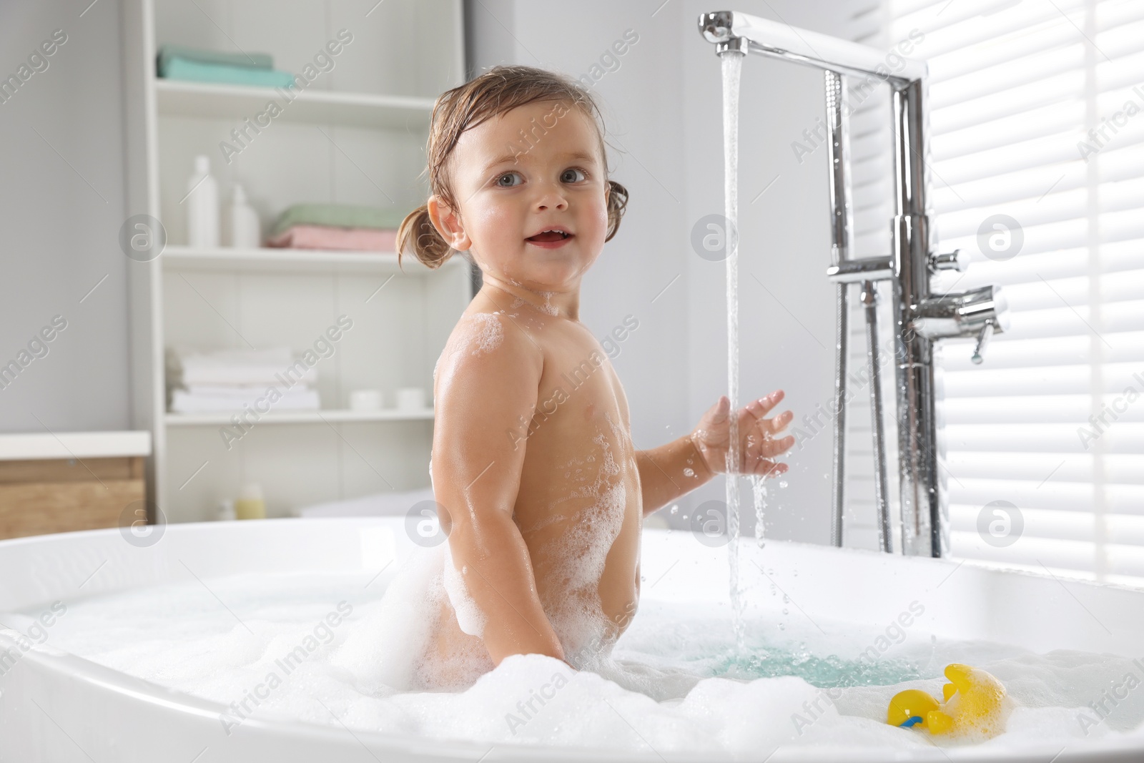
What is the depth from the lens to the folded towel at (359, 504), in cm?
221.3
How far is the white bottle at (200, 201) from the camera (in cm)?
219.5
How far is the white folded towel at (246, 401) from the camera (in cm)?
210.9
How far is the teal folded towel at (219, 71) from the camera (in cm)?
216.2
